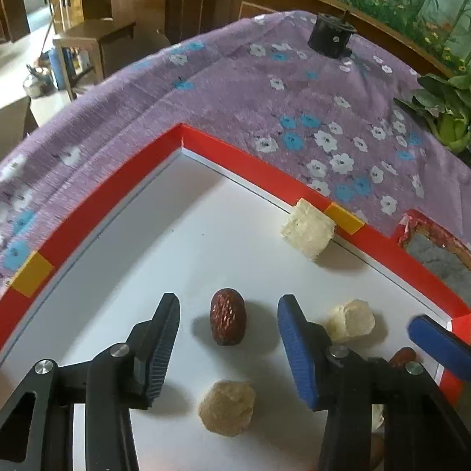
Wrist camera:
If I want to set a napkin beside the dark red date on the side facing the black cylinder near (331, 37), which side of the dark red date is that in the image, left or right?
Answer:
right
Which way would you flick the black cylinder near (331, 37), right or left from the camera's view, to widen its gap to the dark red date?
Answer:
right
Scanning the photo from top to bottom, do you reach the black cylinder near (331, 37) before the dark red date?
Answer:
yes
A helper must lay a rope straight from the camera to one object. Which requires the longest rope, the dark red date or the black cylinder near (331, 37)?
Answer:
the black cylinder
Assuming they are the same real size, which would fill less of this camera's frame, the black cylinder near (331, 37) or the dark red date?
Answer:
the black cylinder
